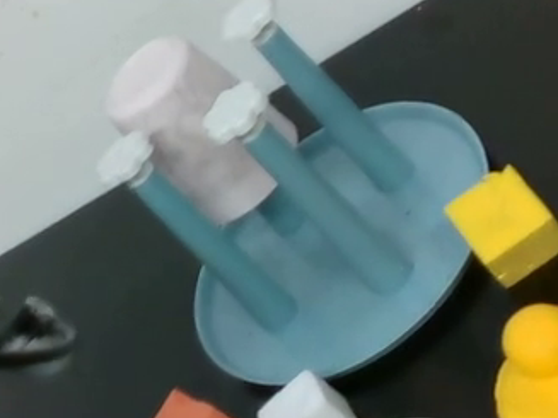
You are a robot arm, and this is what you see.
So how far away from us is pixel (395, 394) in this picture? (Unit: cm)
Roughly 40.0 centimeters.

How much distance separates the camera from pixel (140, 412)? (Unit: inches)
Roughly 19.0 inches.

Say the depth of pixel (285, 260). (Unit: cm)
Roughly 47.2 centimeters.

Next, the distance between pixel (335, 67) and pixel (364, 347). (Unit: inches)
Roughly 7.3 inches.

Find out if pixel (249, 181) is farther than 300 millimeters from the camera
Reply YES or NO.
YES.

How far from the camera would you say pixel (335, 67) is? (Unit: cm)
Roughly 54.9 centimeters.

